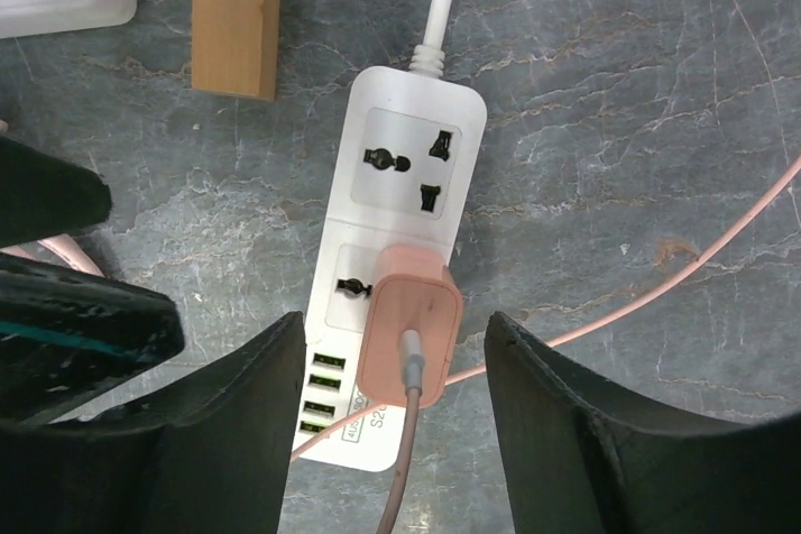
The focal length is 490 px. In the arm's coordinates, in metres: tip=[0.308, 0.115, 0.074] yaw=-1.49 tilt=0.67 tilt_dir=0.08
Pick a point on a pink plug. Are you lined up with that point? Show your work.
Pink plug: at (410, 338)
Spot straight below the gripper: (395, 320)
Gap right in the picture ≈ 0.005 m
Gap up in the picture ≈ -0.001 m
Picture right, in the arm's axes = (cos(yaw), sin(yaw)) = (cos(-1.49), sin(-1.49)) = (0.081, -0.997)
Picture up, in the arm's axes = (-sin(yaw), cos(yaw)) = (0.997, 0.081)
Move = gap right × picture right + gap up × picture up = 0.005 × (0.081, -0.997) + (-0.001) × (0.997, 0.081) = (-0.001, -0.005) m
Goal = tip + move = (0.308, 0.115) + (-0.001, -0.005) = (0.307, 0.110) m
Distance to move = √((-0.001)² + (-0.005)²) = 0.005 m
Lined up (within 0.02 m)? 0.005 < 0.02, so yes
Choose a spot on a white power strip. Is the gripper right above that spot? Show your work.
White power strip: at (403, 164)
Spot straight below the gripper: (395, 320)
Gap right in the picture ≈ 0.003 m
Gap up in the picture ≈ 0.047 m
Picture right, in the arm's axes = (cos(yaw), sin(yaw)) = (cos(-1.49), sin(-1.49)) = (0.081, -0.997)
Picture up, in the arm's axes = (-sin(yaw), cos(yaw)) = (0.997, 0.081)
Move = gap right × picture right + gap up × picture up = 0.003 × (0.081, -0.997) + 0.047 × (0.997, 0.081) = (0.047, 0.001) m
Goal = tip + move = (0.308, 0.115) + (0.047, 0.001) = (0.355, 0.116) m
Distance to move = √(0.047² + 0.001²) = 0.047 m
Lined up (within 0.02 m)? 0.047 ≥ 0.02, so no
